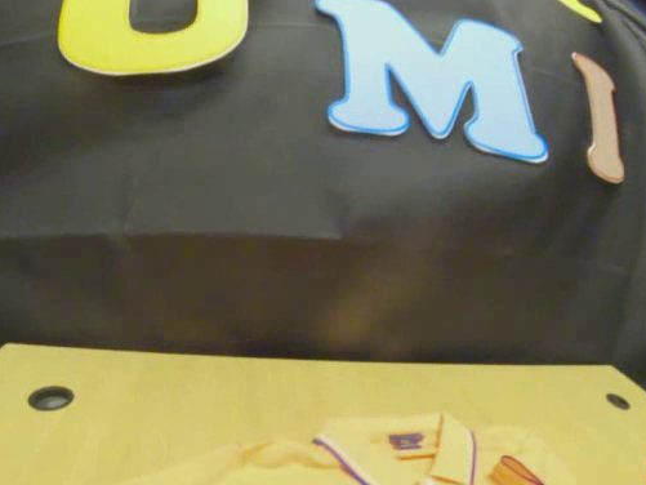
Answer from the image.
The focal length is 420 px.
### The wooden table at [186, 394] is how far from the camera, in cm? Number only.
43.3

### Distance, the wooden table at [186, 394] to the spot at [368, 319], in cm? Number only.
30.1

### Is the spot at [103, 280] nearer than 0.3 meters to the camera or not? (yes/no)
No

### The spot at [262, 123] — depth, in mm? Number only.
549

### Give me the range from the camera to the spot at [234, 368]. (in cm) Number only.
51.9

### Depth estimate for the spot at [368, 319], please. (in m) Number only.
0.615

